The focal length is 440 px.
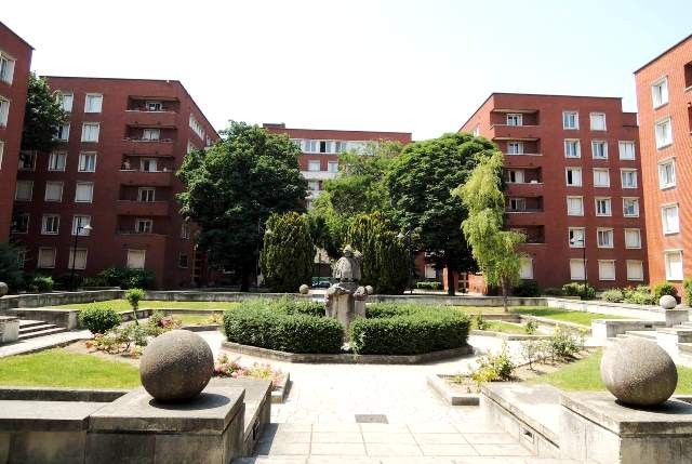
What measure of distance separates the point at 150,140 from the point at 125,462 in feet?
128

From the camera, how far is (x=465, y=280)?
5081 centimetres

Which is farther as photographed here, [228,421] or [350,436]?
[350,436]

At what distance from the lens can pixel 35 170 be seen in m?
38.8

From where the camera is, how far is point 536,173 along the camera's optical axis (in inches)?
1641

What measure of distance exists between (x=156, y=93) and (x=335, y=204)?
19230 millimetres

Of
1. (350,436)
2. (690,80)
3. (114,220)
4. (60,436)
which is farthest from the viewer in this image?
(114,220)

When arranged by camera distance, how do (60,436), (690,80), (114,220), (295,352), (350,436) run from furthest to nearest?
(114,220) > (690,80) > (295,352) > (350,436) > (60,436)

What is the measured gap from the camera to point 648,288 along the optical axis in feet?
96.3

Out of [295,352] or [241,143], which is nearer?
[295,352]

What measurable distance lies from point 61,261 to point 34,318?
2322cm

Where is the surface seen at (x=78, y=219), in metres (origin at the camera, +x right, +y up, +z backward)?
(-23.19, 1.12, -38.25)

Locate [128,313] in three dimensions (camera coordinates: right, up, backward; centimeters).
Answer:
(-1046, -389, -2119)

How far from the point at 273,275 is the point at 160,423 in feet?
89.8

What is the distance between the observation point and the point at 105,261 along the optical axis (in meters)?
37.1

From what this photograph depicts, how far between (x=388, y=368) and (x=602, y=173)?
37829 millimetres

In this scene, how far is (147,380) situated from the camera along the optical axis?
193 inches

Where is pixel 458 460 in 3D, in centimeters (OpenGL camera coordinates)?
(141, -286, -552)

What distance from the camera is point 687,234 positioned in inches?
1072

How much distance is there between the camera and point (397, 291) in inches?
1278

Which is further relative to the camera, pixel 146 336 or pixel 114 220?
pixel 114 220

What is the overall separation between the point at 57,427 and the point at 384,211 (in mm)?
36925

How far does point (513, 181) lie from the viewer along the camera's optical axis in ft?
137
